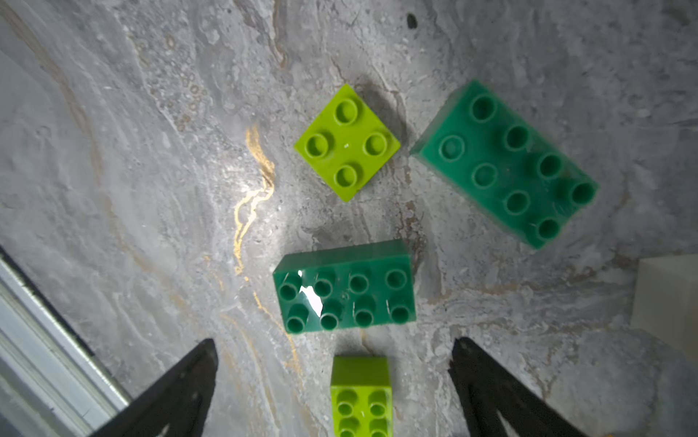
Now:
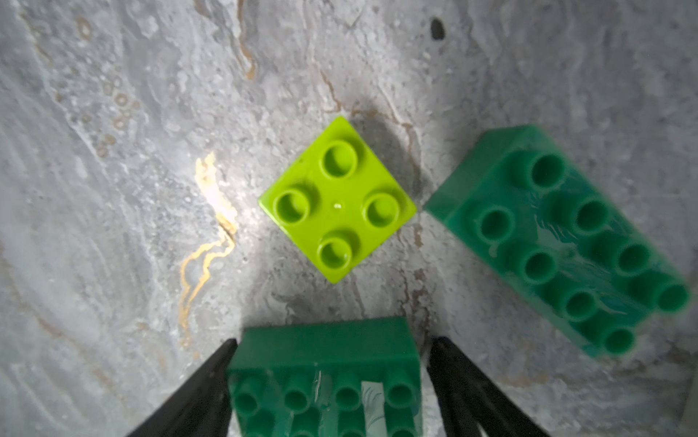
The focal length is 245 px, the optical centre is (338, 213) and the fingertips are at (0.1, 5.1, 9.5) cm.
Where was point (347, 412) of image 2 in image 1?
[359, 296]
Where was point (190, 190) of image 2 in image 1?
[241, 151]
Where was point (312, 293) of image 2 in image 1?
[331, 224]
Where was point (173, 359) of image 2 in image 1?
[230, 283]
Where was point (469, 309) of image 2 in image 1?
[450, 231]
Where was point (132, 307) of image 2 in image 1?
[200, 243]
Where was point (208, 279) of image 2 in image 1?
[255, 218]
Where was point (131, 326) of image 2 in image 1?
[199, 258]
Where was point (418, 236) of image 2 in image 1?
[408, 175]
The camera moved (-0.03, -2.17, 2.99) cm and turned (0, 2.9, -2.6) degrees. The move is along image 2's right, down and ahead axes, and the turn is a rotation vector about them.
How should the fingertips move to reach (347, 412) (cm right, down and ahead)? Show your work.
Same point in image 1: (359, 296)
Lens distortion: small
Corrected for the turn = (359, 296) rotated by (0, -2.9, 2.6) degrees = (343, 296)
Shift in y = 296 - 412 = -116 px
Pixels from centre = 296 - 213 = 83 px
Depth = (focal length * move down - pixels from centre * move ahead) / shift = (245 * (-2.17) - 83 * 2.99) / (-116) = (-531.65 - 248.17) / (-116) = -779.82 / (-116) = 6.7 cm
Right of the camera ≈ 0.3 cm
Down from the camera ≈ 5.1 cm
From the fingertips = (right, down, depth) - fingertips = (0.3, 5.1, 6.7) - (0.1, 5.1, 9.5) = (0.2, 0.0, -2.8) cm
Between the fingers? maybe
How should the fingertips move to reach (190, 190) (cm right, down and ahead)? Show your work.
Same point in image 1: (241, 151)
Lens distortion: small, but non-square pixels can throw off triangulation
Estimated depth ≈ 8.0 cm
Right of the camera = (x - centre x) * depth / focal length = (190 - 338) * 8.0 / 245 = -4.8 cm
Down from the camera = (y - centre y) * depth / focal length = (190 - 213) * 8.0 / 245 = -0.8 cm
From the fingertips = (right, down, depth) - fingertips = (-4.8, -0.8, 8.0) - (0.1, 5.1, 9.5) = (-4.9, -5.9, -1.5) cm
Between the fingers? no
